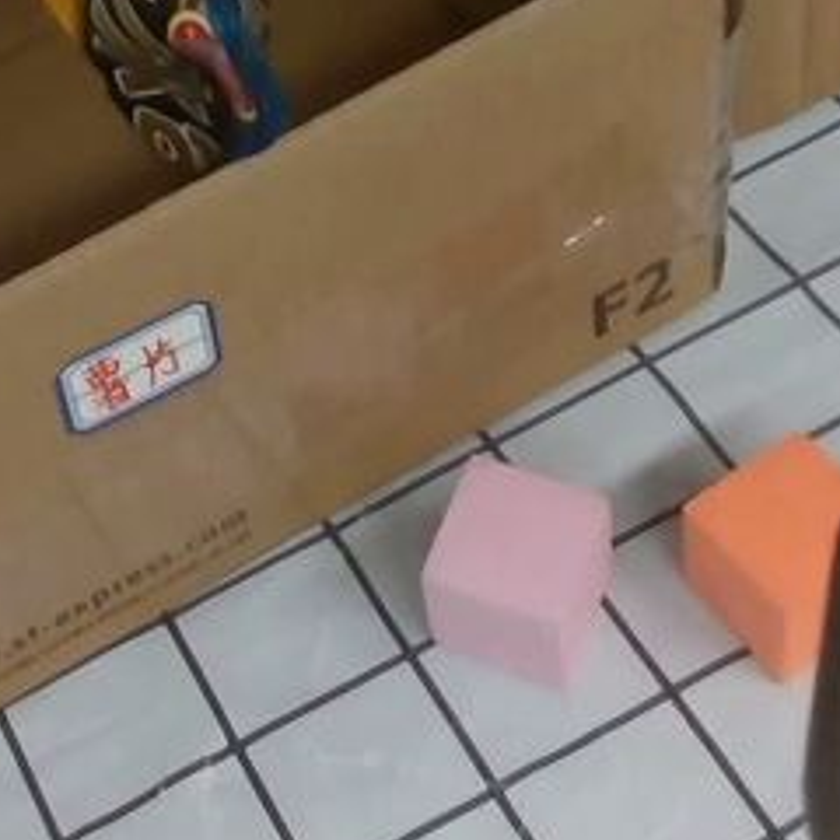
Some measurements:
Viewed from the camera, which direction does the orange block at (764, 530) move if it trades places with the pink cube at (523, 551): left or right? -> left
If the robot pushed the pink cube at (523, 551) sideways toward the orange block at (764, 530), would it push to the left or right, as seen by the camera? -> right
